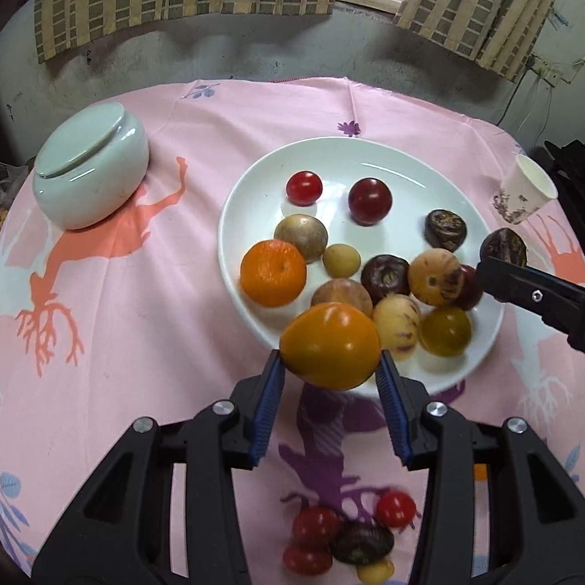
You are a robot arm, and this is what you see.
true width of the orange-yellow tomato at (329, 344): 3.9 cm.
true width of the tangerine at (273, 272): 4.5 cm.
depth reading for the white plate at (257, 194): 22.3 cm.
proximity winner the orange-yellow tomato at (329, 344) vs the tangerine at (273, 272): The orange-yellow tomato.
